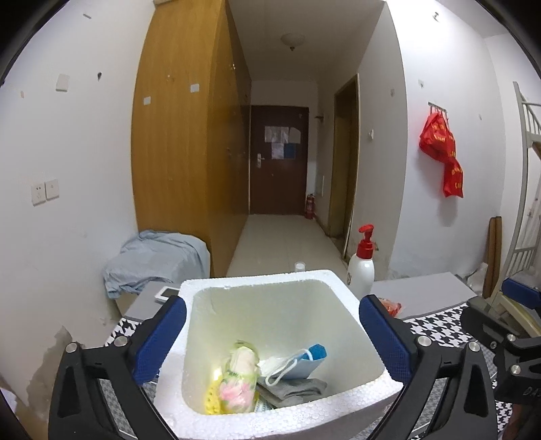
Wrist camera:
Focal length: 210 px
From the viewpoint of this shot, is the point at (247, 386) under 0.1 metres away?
nope
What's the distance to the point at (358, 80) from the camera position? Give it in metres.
1.5
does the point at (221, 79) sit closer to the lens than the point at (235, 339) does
nope
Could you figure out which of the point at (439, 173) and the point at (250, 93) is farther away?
point at (250, 93)
